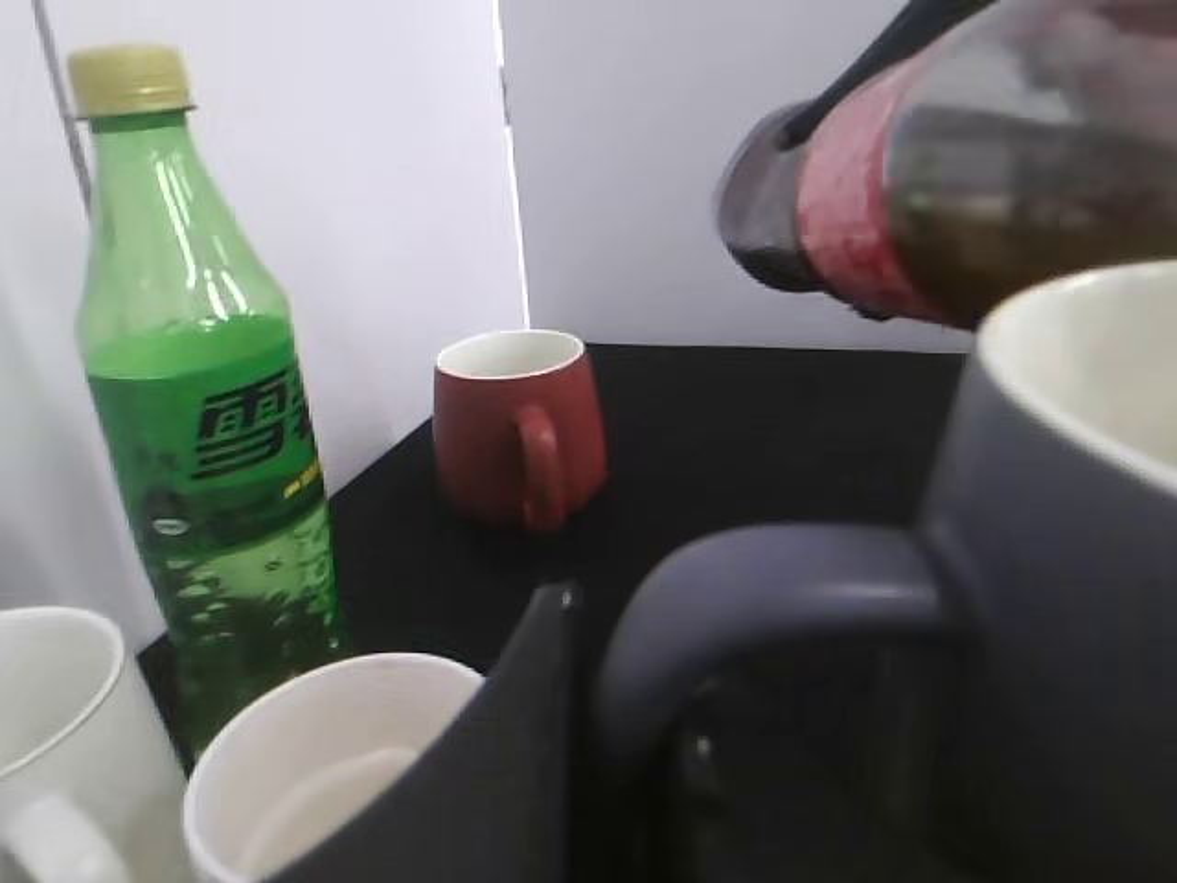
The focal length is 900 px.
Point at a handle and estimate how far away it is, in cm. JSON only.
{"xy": [545, 506], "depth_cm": 42.1}
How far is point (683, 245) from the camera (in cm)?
66.4
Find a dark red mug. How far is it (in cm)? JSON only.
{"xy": [517, 409], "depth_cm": 42.6}
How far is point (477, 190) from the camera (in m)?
0.633
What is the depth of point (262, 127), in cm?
44.1
